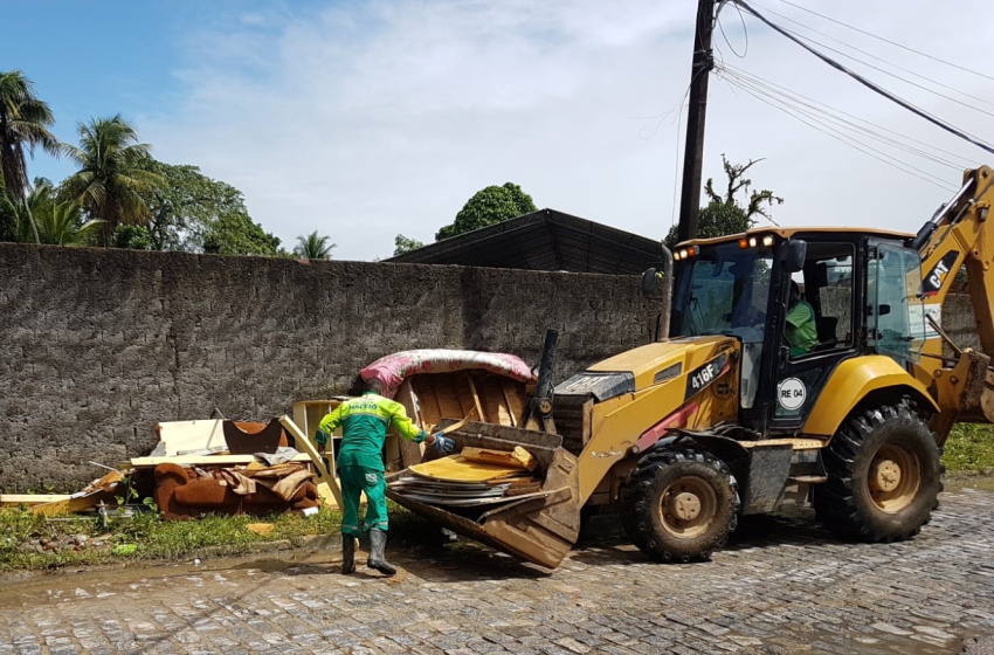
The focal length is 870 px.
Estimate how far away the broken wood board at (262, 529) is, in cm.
792.6
